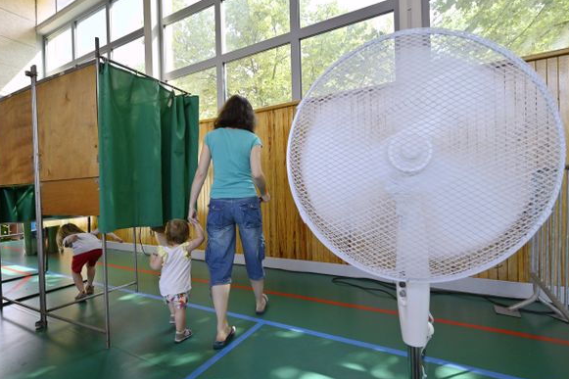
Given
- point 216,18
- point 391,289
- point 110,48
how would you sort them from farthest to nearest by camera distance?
point 110,48, point 216,18, point 391,289

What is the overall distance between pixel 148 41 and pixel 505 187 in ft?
17.5

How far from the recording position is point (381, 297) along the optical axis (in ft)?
8.17

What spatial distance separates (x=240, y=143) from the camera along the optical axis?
1759 millimetres

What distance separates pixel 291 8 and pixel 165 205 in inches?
110

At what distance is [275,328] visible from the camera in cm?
198

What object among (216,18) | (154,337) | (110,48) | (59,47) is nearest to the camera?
(154,337)

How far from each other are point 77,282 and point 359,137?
9.43ft

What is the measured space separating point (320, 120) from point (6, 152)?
2.90 meters

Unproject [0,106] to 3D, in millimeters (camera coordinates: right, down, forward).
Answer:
(-2328, -682, 2425)

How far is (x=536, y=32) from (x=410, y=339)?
3125 millimetres

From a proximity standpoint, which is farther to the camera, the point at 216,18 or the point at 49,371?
the point at 216,18

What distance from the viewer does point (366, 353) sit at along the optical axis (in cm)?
167

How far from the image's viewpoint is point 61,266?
3.75m

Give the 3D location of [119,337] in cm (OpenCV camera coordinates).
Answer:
(-106, 96, 191)

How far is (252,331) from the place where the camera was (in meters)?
1.94

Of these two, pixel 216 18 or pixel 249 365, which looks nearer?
pixel 249 365

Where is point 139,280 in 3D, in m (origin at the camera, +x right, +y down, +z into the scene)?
(-1.51, 0.95, 3.08)

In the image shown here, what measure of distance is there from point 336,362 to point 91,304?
6.89 feet

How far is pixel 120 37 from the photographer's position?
5.26 m

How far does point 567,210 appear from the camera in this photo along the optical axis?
1.77m

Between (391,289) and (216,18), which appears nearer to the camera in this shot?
(391,289)

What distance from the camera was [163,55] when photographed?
4.68 meters
